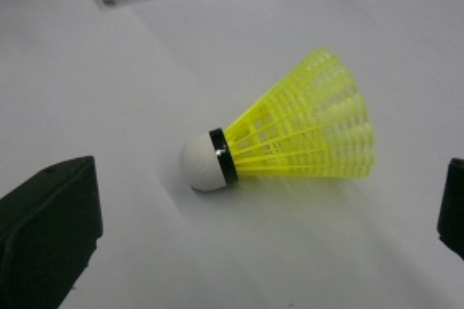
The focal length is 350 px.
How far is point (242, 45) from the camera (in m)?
0.244
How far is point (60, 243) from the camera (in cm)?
6.8
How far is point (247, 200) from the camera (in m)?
0.169
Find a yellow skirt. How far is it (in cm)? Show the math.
Position in the image: (310, 121)
Edges: (244, 113), (368, 113)
Size in pixels = 368 - 244 = 124 px
Physical size ≈ 5.3 cm
Depth = focal length · physical size / size in pixels = 350 · 5.3 / 124 = 15.0 cm
